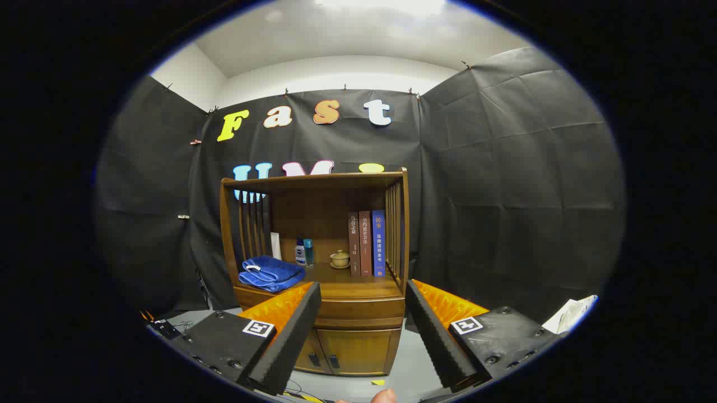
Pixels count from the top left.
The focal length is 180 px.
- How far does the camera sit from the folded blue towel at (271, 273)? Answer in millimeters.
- approximately 486mm
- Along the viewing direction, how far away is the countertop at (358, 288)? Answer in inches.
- approximately 20.3in
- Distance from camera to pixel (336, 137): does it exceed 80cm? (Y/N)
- Y
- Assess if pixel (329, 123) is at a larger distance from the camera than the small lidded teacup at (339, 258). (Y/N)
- Y
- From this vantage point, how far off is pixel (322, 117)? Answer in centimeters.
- approximately 116.8cm
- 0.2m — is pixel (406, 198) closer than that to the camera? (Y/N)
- N
